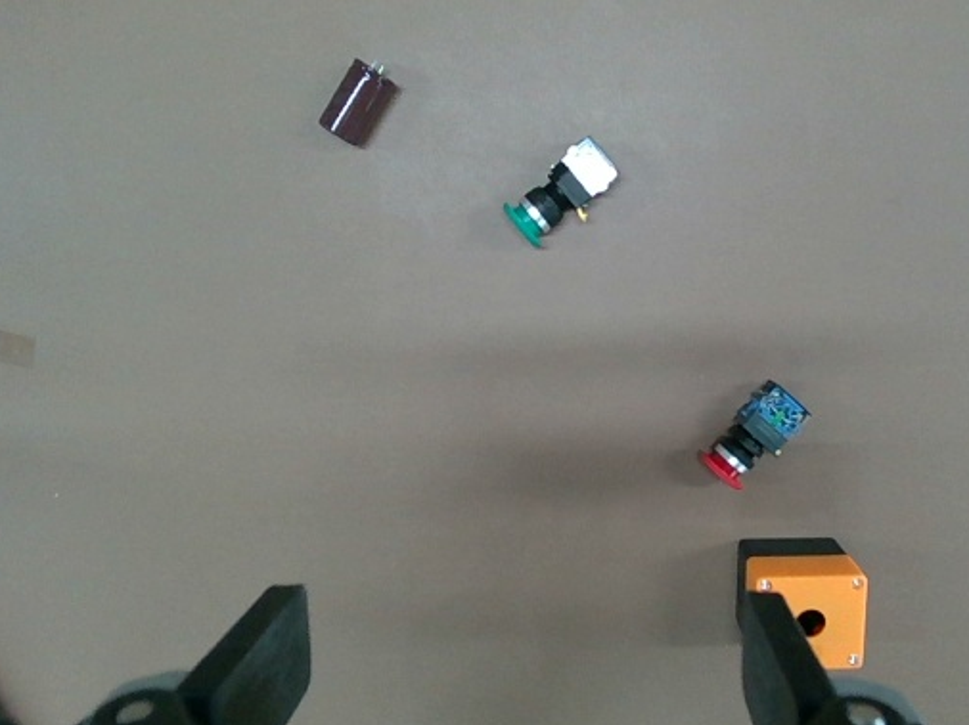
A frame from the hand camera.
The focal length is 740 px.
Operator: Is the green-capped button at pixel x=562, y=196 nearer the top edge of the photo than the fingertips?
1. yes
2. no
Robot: 1
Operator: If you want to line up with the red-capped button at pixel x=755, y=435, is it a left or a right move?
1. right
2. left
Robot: 1
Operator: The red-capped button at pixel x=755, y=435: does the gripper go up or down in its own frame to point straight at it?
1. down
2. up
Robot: 1
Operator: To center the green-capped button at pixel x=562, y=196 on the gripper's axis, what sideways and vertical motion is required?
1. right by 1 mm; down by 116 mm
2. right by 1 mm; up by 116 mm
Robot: 2
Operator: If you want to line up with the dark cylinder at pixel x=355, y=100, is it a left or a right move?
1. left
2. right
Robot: 1
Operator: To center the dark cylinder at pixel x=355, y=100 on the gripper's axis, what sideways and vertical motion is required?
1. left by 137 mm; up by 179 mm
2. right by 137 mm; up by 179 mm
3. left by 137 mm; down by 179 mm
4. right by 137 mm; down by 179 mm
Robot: 1
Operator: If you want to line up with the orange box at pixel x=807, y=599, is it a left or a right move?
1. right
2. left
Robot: 1
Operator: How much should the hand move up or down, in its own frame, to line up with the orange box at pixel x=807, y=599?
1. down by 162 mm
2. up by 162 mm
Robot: 1
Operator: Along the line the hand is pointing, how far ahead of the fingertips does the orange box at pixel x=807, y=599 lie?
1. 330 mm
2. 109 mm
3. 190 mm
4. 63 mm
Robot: 1
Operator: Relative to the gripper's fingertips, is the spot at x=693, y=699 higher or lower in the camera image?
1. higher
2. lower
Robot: 2
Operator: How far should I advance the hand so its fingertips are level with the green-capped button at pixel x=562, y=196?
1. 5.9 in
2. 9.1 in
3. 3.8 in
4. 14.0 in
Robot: 4
